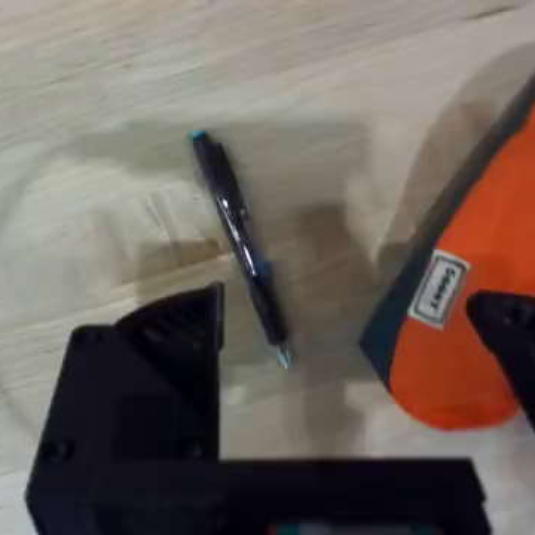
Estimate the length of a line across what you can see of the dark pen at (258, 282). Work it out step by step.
Actual span ≈ 14.7 cm
Opposite edges: (202, 132), (290, 365)
Span in pixels = √((290 - 202)² + (365 - 132)²) = 249 px
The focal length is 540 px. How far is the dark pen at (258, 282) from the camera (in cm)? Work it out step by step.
Depth = focal length · actual span / span in pixels = 540 · 14.7 / 249 = 31.9 cm
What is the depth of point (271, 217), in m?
0.32
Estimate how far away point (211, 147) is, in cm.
30.5
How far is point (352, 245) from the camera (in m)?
0.32
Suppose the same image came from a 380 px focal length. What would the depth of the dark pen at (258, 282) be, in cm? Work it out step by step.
Depth = focal length · actual span / span in pixels = 380 · 14.7 / 249 = 22.4 cm
